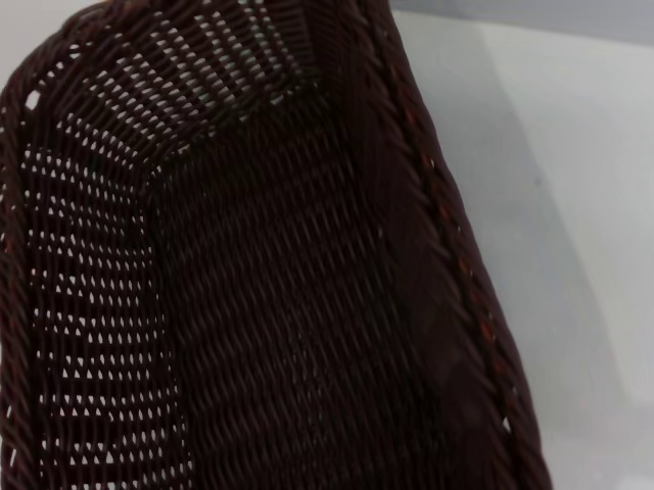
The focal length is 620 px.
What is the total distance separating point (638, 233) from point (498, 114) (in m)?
0.10

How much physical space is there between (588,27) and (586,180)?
0.09 m

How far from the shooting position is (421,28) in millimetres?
379

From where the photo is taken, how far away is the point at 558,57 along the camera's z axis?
33.9cm

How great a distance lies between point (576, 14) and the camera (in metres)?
0.33

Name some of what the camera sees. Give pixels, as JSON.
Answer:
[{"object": "basket", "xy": [277, 287]}]

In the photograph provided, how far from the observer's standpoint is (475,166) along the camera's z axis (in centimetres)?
34.1

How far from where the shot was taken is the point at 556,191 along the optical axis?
0.32m

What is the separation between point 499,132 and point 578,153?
4.3 cm

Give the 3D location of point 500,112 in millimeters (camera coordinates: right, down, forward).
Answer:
(92, -74, 343)

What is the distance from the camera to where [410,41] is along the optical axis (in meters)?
0.38

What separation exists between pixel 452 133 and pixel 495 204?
5.1 cm

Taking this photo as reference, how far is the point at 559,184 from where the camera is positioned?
12.61 inches

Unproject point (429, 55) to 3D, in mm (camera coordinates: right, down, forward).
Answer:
(57, -114, 371)

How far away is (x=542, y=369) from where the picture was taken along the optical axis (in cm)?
30.3
